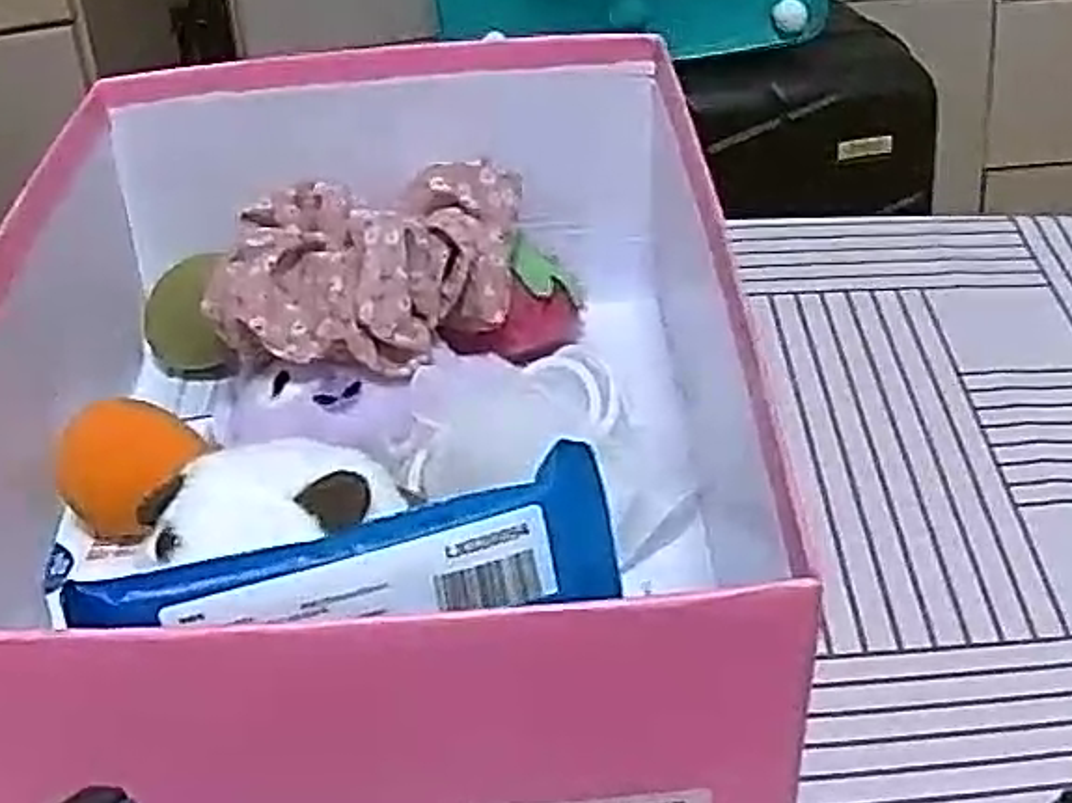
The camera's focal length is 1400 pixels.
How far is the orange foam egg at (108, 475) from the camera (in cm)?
41.2
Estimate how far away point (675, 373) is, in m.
0.471
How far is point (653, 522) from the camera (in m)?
0.426
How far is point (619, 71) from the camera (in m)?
0.472
